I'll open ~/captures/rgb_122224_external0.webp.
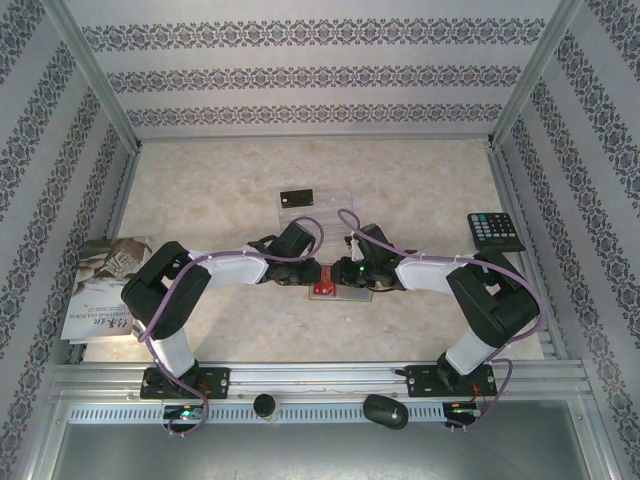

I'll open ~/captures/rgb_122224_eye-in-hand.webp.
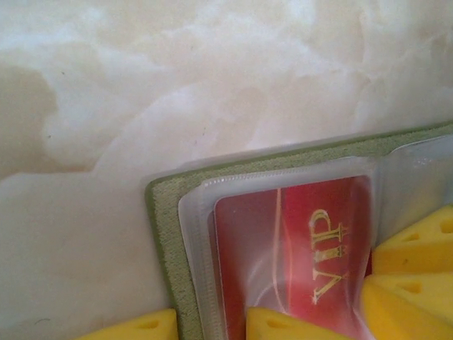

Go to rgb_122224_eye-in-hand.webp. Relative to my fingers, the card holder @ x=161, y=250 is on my left.
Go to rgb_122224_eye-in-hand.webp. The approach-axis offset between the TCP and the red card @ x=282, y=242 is 0.015 m.
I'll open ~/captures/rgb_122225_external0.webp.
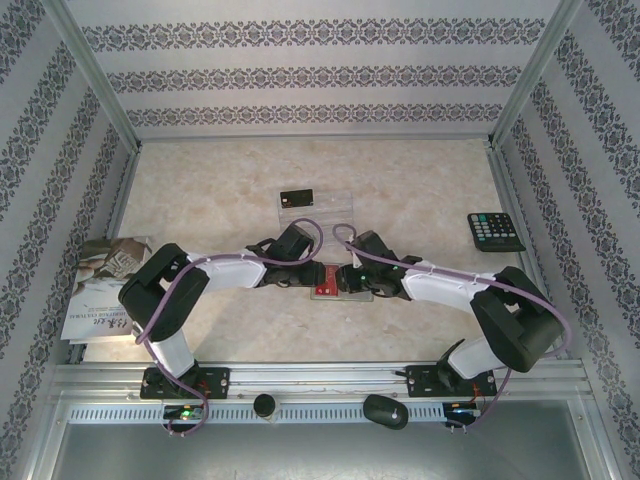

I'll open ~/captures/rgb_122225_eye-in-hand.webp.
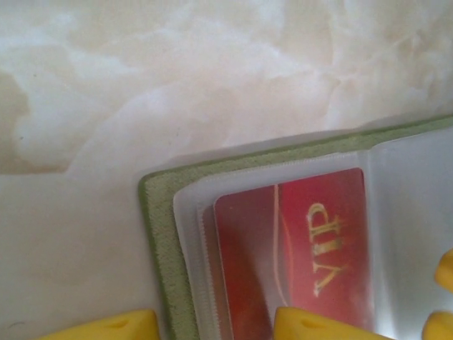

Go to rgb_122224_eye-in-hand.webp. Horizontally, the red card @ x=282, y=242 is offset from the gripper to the right.
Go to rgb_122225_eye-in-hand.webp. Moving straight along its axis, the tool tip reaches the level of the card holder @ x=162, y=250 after 0.006 m.
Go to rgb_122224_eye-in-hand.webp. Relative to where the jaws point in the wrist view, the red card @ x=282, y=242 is 0.018 m up.
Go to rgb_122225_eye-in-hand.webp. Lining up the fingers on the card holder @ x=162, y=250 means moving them 0.014 m to the left and 0.020 m up.
